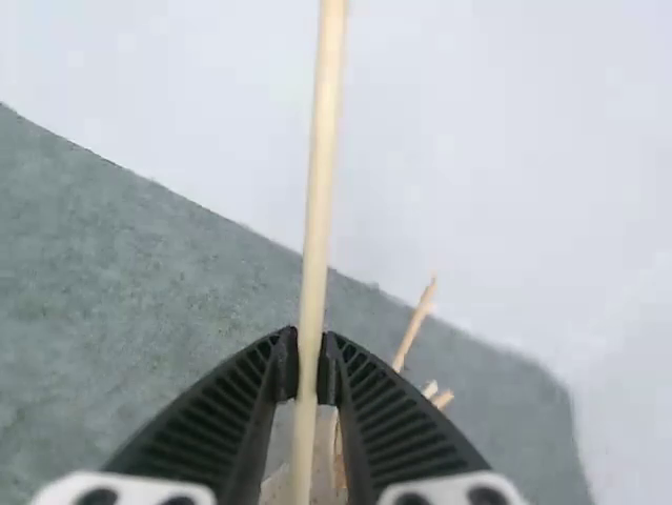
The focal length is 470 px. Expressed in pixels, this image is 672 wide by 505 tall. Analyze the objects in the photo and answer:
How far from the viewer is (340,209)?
576 millimetres

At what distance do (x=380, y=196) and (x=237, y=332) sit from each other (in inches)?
8.84

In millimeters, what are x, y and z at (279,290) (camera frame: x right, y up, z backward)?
(-65, -44, -543)

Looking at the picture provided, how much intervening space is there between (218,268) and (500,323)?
391 millimetres

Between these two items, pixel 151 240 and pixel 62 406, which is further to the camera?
pixel 151 240

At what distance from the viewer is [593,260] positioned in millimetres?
571

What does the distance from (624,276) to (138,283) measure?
56.0cm

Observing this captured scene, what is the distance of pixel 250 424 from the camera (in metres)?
0.09

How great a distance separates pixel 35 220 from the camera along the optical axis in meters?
0.46

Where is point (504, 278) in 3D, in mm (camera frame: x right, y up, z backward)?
(217, -33, -608)

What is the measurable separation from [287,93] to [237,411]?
44.5cm

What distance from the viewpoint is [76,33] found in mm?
476

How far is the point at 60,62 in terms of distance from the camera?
0.50m

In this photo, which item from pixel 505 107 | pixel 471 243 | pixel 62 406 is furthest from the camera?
pixel 471 243

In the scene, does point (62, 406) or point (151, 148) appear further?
point (151, 148)

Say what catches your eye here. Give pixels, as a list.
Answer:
- long pale wooden chopstick (318, 157)

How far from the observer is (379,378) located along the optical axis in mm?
110

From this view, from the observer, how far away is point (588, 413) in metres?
0.62
